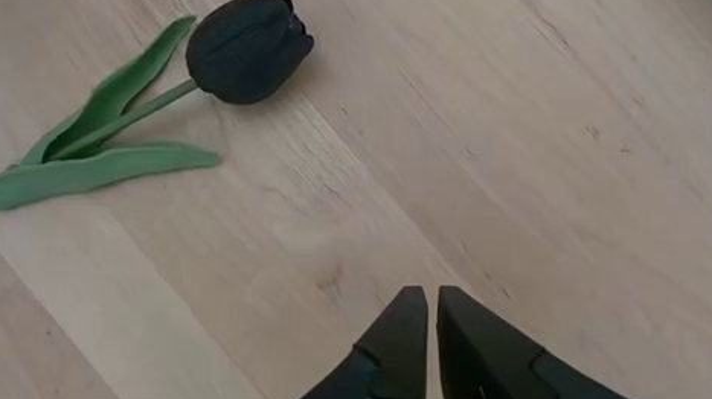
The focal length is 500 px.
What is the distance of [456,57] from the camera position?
199 millimetres

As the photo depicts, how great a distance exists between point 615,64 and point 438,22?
0.240ft

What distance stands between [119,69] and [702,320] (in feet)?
0.825

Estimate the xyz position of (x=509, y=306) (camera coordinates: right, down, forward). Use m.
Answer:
(0.061, 0.043, 0.191)

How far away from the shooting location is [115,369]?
0.672 ft

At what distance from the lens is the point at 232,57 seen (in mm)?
177

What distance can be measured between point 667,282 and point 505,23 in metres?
0.122

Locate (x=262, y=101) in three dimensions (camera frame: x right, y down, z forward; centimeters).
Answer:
(-3.7, -4.0, 20.6)

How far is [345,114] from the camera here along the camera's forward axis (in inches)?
7.96

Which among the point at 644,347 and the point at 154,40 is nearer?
the point at 644,347

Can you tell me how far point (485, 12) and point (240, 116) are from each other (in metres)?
0.108

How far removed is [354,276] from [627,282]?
108mm

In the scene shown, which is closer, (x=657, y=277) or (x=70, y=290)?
(x=657, y=277)

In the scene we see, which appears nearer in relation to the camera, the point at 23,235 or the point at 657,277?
the point at 657,277

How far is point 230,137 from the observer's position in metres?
0.206

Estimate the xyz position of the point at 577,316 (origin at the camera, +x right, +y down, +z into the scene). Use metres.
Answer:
(0.088, 0.046, 0.188)

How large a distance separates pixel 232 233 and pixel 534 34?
14.6cm

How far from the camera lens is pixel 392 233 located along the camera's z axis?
0.197 metres

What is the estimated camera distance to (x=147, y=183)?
0.208 meters

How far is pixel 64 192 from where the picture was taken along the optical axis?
0.681 ft

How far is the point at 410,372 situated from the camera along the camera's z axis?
0.065 meters
